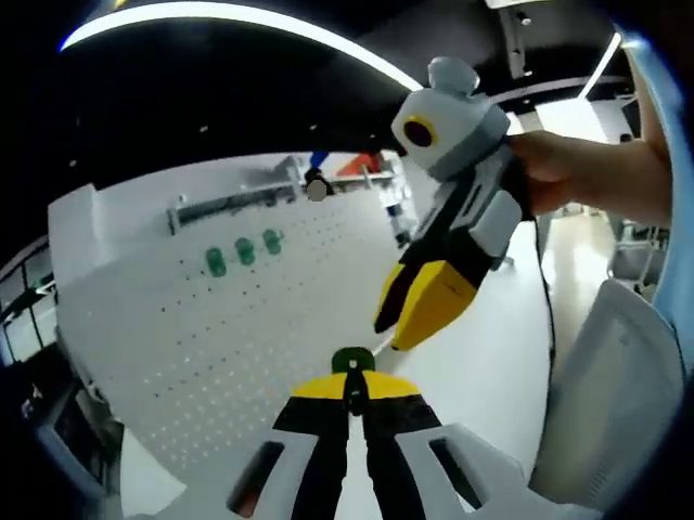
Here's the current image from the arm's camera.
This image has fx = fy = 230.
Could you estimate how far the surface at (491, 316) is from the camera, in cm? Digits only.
47.0
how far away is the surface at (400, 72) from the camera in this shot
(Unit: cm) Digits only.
185.9
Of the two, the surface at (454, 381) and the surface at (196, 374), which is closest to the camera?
surface at (196, 374)
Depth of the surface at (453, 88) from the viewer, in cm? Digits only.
10.8
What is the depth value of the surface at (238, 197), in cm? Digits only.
233.7
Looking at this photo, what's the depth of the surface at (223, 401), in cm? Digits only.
26.9
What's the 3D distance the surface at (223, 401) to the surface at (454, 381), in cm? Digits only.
37.9
